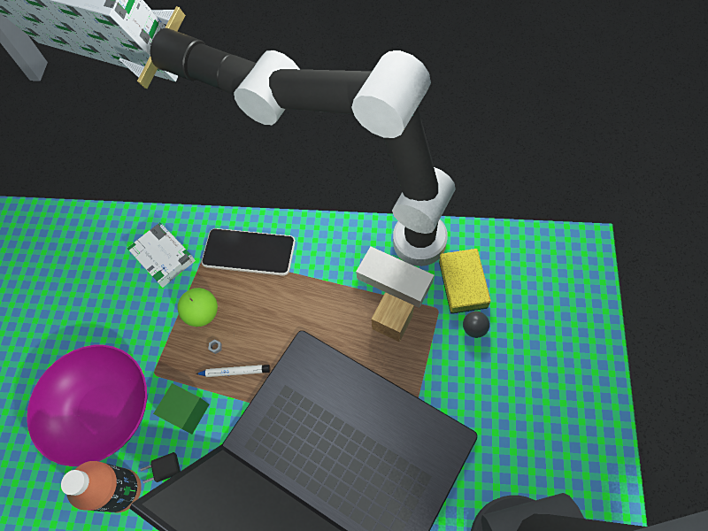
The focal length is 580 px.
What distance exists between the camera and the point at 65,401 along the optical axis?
937mm

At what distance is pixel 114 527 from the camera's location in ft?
2.832

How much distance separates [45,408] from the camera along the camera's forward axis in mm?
917

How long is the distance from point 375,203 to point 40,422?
51.63 inches

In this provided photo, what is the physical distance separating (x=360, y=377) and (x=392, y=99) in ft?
1.461

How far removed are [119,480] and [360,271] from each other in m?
0.476

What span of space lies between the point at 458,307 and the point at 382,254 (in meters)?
0.156

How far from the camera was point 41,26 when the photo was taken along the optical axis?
0.963 metres

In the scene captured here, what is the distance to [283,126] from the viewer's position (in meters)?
2.159

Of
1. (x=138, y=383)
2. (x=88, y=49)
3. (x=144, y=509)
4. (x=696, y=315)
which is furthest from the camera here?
(x=696, y=315)

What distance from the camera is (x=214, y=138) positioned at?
2153 mm

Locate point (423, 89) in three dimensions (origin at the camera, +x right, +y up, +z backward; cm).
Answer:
(8.5, 21.6, -71.7)

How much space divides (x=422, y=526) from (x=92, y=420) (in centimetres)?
53.7

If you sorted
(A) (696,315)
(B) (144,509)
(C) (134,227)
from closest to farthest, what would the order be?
(B) (144,509)
(C) (134,227)
(A) (696,315)

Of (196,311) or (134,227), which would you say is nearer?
(196,311)

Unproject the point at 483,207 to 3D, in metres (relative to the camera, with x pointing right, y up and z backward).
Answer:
(0.437, 0.196, -1.969)

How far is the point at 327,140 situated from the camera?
2121 millimetres

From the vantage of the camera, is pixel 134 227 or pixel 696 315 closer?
pixel 134 227

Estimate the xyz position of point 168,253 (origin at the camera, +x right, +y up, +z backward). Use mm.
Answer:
(-325, 21, -1022)

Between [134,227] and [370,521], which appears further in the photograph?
[134,227]

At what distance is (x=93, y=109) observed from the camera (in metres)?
2.243

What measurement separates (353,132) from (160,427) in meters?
1.451

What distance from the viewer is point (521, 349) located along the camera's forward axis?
94.3 cm
